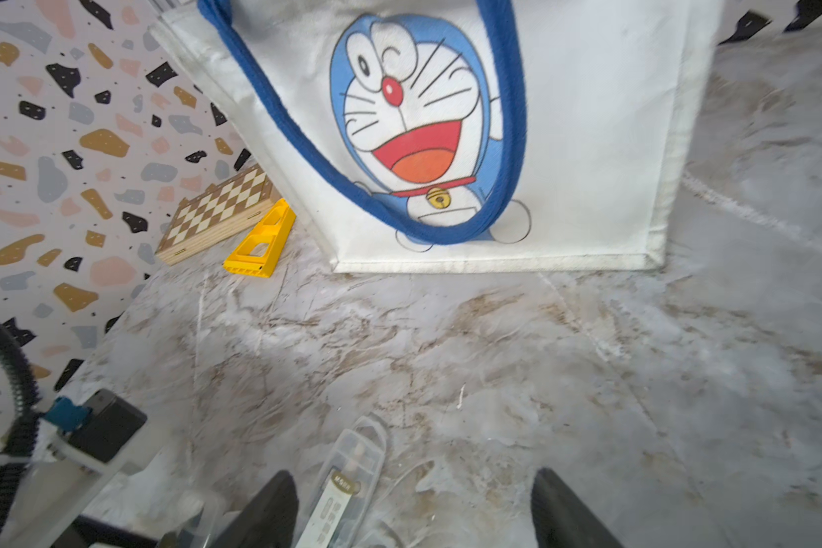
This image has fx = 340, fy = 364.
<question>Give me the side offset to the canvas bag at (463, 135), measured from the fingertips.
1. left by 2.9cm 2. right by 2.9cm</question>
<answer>2.</answer>
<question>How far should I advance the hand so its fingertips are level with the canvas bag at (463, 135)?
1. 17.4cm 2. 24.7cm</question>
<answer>1.</answer>
